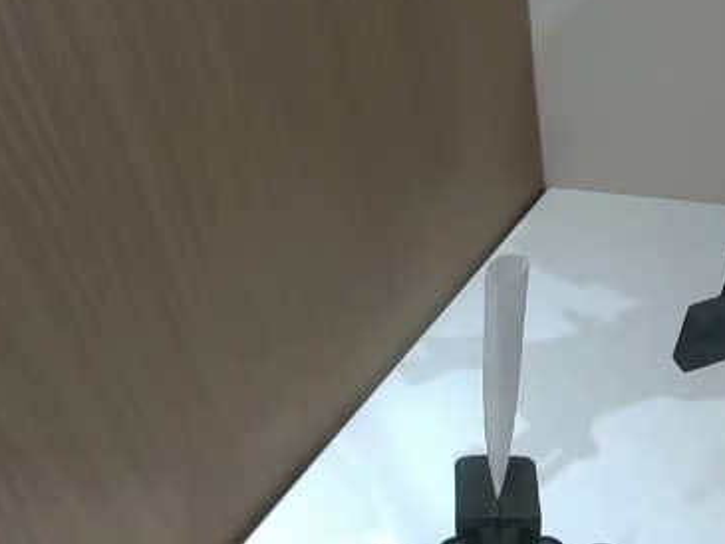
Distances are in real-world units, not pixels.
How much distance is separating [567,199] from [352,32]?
34.8 centimetres

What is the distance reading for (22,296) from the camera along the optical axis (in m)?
0.349

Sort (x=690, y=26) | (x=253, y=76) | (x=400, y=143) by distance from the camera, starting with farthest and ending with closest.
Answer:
(x=690, y=26) → (x=400, y=143) → (x=253, y=76)

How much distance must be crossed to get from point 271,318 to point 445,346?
180 millimetres

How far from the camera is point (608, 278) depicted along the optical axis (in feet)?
2.089

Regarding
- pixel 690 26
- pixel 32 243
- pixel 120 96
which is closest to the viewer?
pixel 32 243

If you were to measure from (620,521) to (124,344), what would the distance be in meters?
0.286

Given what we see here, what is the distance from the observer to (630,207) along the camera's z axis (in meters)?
0.729

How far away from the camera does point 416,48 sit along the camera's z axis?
56.6 cm

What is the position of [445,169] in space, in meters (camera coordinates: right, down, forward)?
(0.068, -0.081, 0.627)

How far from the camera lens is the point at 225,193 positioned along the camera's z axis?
436 millimetres

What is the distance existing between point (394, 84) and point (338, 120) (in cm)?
6.7

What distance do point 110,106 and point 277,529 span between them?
0.267 meters

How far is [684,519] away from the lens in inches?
16.50

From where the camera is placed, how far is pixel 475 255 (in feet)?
2.272

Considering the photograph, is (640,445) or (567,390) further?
(567,390)

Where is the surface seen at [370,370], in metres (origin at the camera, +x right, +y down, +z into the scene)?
(0.007, 0.073, 0.581)

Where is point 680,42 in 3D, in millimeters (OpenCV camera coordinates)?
(271, -197, 647)

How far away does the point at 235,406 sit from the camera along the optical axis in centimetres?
46.6

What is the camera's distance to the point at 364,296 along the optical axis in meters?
0.560

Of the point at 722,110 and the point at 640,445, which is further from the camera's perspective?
the point at 722,110

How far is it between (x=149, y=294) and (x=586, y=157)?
1.615 ft
